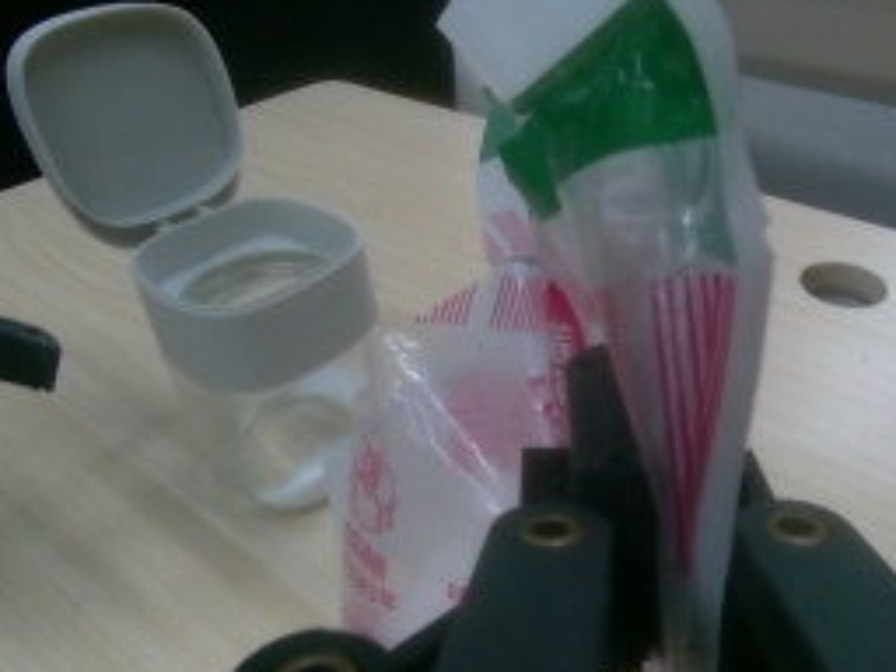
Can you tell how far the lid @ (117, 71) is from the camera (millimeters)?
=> The depth is 270mm.
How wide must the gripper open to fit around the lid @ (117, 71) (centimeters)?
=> Best guess: 7.7cm.
